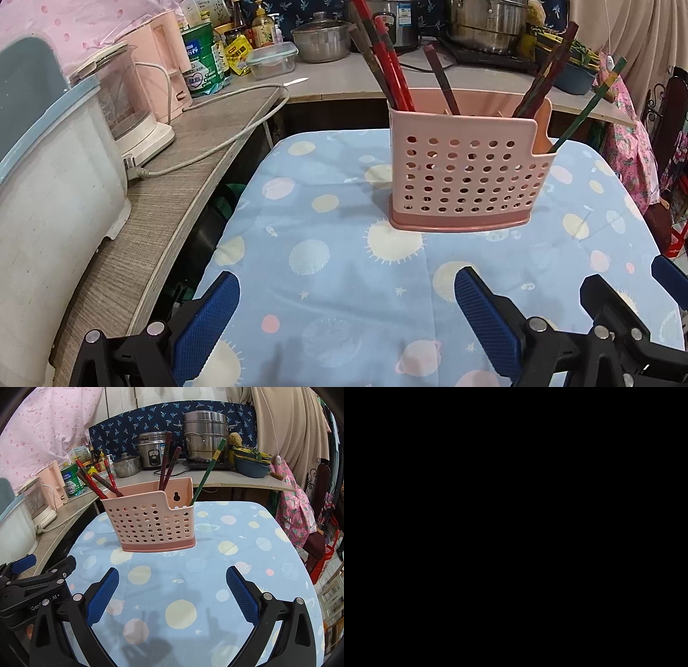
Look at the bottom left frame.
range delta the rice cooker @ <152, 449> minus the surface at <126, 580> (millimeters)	445
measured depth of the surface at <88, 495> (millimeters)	544
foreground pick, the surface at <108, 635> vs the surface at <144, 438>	surface at <108, 635>
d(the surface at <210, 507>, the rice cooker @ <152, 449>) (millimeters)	555
